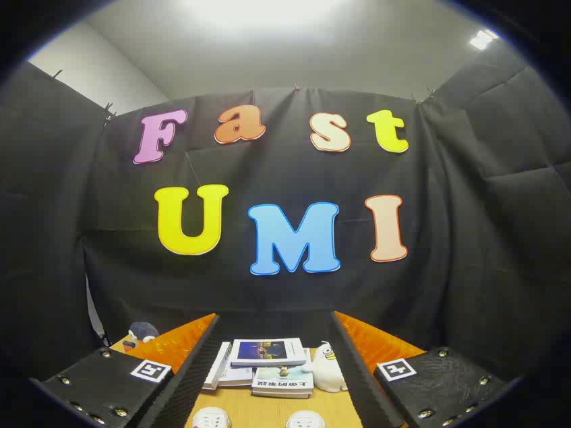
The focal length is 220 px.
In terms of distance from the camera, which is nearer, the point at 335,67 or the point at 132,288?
the point at 132,288

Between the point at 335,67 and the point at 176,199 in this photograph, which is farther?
the point at 335,67

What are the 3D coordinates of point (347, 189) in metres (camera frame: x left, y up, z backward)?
(-0.232, 0.105, -0.788)

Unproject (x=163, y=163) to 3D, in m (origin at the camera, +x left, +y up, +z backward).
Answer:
(0.516, 0.255, -0.800)

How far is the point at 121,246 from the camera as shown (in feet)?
2.444

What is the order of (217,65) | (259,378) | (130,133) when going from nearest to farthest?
(259,378) < (130,133) < (217,65)

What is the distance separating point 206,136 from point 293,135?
0.364m

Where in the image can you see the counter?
(260, 419)

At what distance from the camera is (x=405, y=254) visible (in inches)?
29.20

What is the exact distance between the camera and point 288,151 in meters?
0.806

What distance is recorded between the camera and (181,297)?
731mm

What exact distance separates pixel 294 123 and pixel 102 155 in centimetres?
98.3

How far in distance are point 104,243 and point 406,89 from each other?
2.552 meters

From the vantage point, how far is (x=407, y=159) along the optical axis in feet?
2.599

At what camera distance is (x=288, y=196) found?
2.572ft

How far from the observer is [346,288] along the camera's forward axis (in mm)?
742

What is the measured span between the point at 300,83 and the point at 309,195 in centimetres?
143.5

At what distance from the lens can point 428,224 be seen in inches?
28.70
